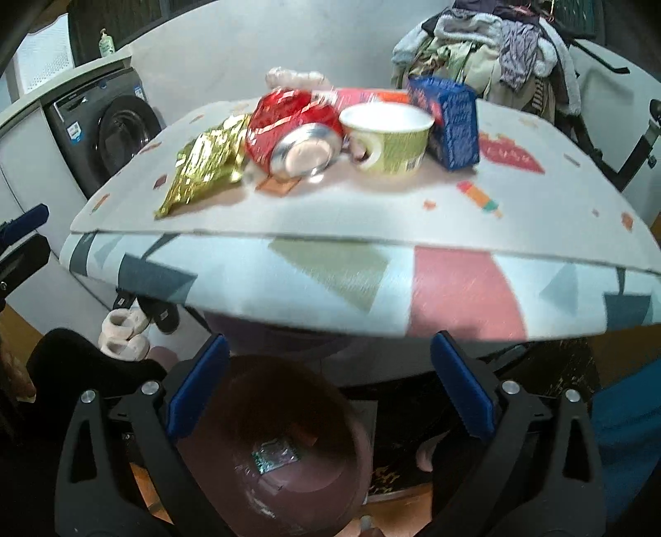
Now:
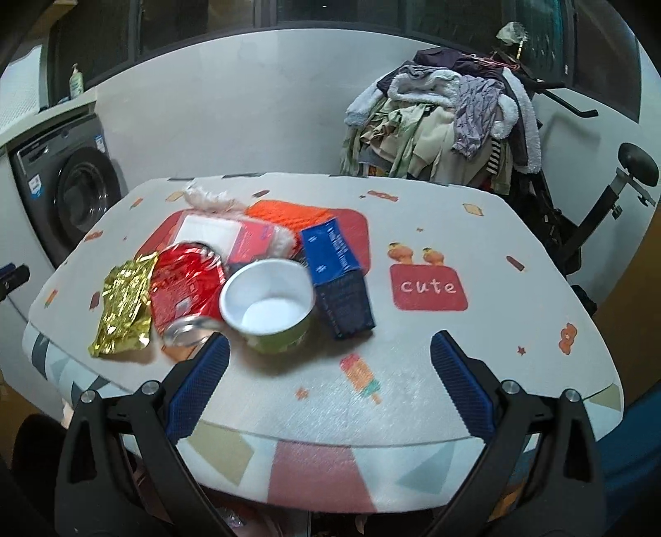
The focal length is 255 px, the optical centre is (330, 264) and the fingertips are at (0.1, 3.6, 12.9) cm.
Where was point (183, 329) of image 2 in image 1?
[301, 138]
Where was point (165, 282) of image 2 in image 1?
[267, 122]
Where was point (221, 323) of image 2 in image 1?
[340, 139]
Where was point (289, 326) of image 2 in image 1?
[417, 130]
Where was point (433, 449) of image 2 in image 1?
[557, 267]
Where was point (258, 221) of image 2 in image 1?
[352, 90]
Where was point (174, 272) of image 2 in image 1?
[279, 111]
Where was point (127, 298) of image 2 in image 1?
[212, 152]
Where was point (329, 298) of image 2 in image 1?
[449, 112]
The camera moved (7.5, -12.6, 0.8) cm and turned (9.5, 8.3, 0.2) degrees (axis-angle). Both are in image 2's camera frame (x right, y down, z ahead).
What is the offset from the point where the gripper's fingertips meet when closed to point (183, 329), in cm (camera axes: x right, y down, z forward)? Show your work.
Match in image 1: (301, 138)
Lens distortion: too large to triangulate
Depth by eye: about 18.8 cm
Right of the camera: about -12.6 cm
Down from the camera: about 5.5 cm
Offset = (right, down, depth) - fingertips = (-12.6, 5.5, 18.8) - (0.1, 3.6, 12.9) = (-12.7, 1.9, 5.9) cm
Between the fingers? no
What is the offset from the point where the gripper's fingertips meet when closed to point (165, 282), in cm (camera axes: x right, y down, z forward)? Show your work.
Match in image 1: (267, 122)
Lens distortion: too large to triangulate
Depth by eye: about 22.8 cm
Right of the camera: about -17.5 cm
Down from the camera: about 1.9 cm
Offset = (right, down, depth) - fingertips = (-17.5, 1.9, 22.8) - (0.1, 3.6, 12.9) = (-17.6, -1.7, 9.9) cm
Between the fingers? no
